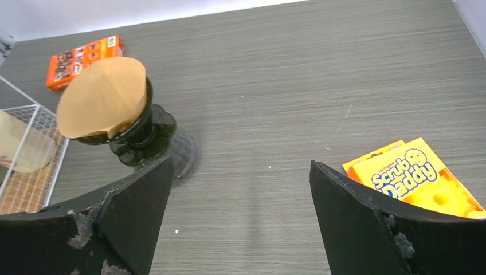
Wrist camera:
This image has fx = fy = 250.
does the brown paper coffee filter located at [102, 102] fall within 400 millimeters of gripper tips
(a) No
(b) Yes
(b)
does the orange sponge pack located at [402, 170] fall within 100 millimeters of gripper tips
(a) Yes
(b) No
(b)
